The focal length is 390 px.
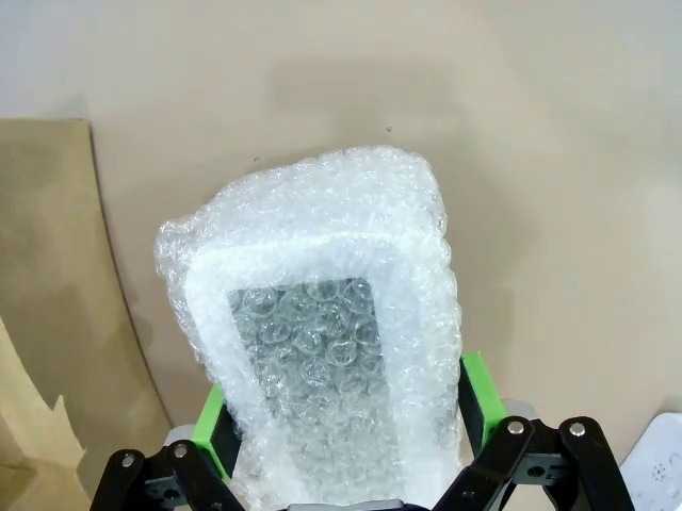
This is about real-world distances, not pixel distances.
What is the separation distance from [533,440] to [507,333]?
0.092m

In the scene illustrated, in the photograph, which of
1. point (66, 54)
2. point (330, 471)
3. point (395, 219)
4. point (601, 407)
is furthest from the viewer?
point (601, 407)

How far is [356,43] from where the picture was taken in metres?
0.144

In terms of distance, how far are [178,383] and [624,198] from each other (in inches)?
9.90

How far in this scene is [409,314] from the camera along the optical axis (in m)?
0.097

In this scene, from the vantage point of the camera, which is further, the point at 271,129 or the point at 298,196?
the point at 271,129

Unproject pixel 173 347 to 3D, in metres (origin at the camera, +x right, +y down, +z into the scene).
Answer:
(-0.088, 0.044, 0.183)

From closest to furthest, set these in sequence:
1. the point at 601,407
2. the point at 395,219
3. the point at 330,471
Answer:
1. the point at 395,219
2. the point at 330,471
3. the point at 601,407

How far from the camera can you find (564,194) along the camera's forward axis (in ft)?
0.517

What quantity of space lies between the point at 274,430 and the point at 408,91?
0.138 meters

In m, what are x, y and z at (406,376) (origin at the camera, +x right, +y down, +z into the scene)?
(0.017, 0.032, 0.105)

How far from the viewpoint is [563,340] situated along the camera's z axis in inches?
6.97

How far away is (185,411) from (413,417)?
0.142m

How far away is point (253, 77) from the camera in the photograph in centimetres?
14.9

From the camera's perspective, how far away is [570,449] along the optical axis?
3.13 inches

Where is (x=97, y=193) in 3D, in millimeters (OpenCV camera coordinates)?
(-120, -33, 160)

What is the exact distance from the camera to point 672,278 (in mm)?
166

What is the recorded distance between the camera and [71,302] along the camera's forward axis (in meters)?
0.132

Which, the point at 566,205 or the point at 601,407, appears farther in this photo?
the point at 601,407

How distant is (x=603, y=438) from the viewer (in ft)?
0.264

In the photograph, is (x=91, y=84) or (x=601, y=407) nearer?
(x=91, y=84)

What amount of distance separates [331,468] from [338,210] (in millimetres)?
90

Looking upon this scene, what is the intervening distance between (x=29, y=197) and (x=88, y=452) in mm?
105
